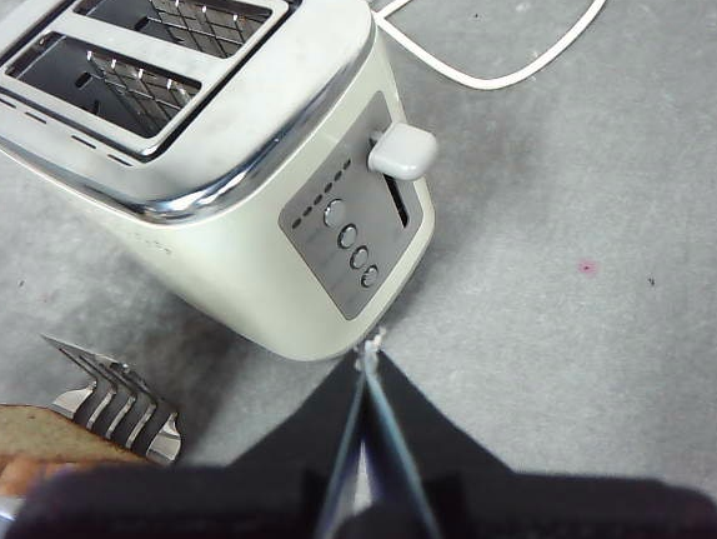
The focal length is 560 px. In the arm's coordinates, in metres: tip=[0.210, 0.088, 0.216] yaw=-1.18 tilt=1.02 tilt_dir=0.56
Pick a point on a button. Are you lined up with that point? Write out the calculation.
Button: pixel (404, 151)
Where the gripper would land if lowered straight down: (474, 524)
Error right in the image ≈ -0.003 m
Error up in the image ≈ 0.133 m
Image right, in the arm's axes = (cos(yaw), sin(yaw)) = (cos(-1.18), sin(-1.18)) = (0.381, -0.925)
Image up, in the arm's axes = (-sin(yaw), cos(yaw)) = (0.925, 0.381)
Move = error right × image right + error up × image up = -0.003 × (0.381, -0.925) + 0.133 × (0.925, 0.381) = (0.122, 0.053) m
Target = tip + move = (0.210, 0.088) + (0.122, 0.053) = (0.332, 0.141) m
Length of the move = √(0.122² + 0.053²) = 0.133 m
Lined up (within 0.02 m)? 0.133 ≥ 0.02, so no
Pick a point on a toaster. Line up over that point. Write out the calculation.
Toaster: pixel (217, 116)
Where the gripper would land if lowered straight down: (474, 524)
Error right in the image ≈ -0.076 m
Error up in the image ≈ 0.129 m
Image right, in the arm's axes = (cos(yaw), sin(yaw)) = (cos(-1.18), sin(-1.18)) = (0.381, -0.925)
Image up, in the arm's axes = (-sin(yaw), cos(yaw)) = (0.925, 0.381)
Move = error right × image right + error up × image up = -0.076 × (0.381, -0.925) + 0.129 × (0.925, 0.381) = (0.090, 0.119) m
Target = tip + move = (0.210, 0.088) + (0.090, 0.119) = (0.300, 0.207) m
Length of the move = √(0.090² + 0.119²) = 0.149 m
Lined up before moving (within 0.02 m)? 0.149 ≥ 0.02, so no
